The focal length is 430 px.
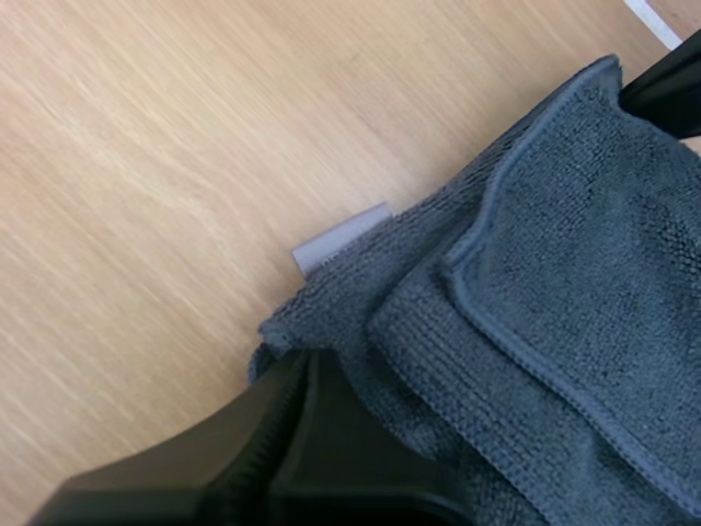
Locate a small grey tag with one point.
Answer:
(342, 237)

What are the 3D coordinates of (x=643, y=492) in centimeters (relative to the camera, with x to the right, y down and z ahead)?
(7.8, 6.3, 11.5)

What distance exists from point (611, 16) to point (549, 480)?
0.667ft

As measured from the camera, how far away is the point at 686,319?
14.2 cm

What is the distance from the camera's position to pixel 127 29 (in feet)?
0.43

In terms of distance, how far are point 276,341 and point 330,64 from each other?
0.10m

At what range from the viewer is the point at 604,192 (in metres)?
0.15

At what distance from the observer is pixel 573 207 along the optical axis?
0.472ft

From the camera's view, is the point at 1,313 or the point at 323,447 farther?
the point at 1,313

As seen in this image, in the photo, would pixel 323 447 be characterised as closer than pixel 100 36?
Yes

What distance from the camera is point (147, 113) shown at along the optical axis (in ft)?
0.42

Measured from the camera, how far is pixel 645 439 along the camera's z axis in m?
0.12

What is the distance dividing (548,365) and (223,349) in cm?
8.8

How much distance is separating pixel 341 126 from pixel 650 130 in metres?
0.12

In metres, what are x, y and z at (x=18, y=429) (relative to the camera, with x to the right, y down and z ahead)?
(-0.083, 0.041, 0.103)

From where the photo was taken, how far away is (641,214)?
0.15 meters

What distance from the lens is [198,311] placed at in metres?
0.12

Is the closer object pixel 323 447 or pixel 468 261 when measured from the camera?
pixel 323 447
